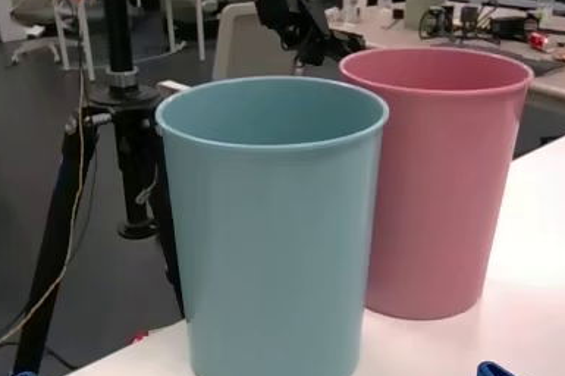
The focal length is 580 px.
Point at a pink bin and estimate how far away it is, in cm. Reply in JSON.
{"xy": [449, 135], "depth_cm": 45.2}
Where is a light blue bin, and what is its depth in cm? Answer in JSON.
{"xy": [273, 210], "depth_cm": 36.2}
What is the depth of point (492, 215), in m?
0.521
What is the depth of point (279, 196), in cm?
35.7
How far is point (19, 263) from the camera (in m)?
2.331
